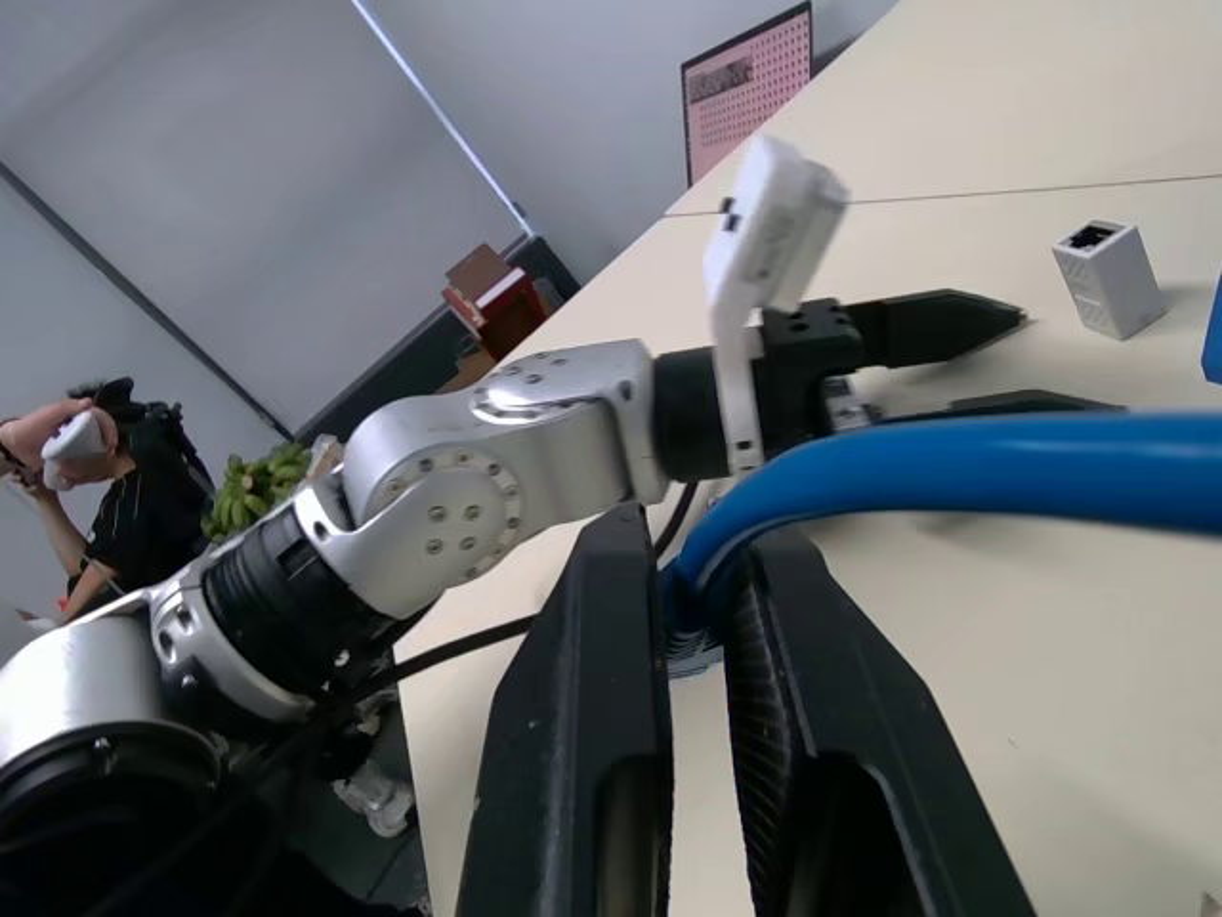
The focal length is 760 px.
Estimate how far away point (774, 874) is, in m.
0.07
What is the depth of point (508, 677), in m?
0.07
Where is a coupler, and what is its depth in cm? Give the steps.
Position in the image: (1110, 274)
Edges: (1087, 222), (1134, 335)
Span in the image = √((1134 − 1087)² + (335 − 222)²) = 122 px
Physical span ≈ 4.0 cm
Distance = focal length × physical span / span in the image = 760 × 4.0 / 122 = 24.9 cm
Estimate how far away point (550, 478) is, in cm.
24.8
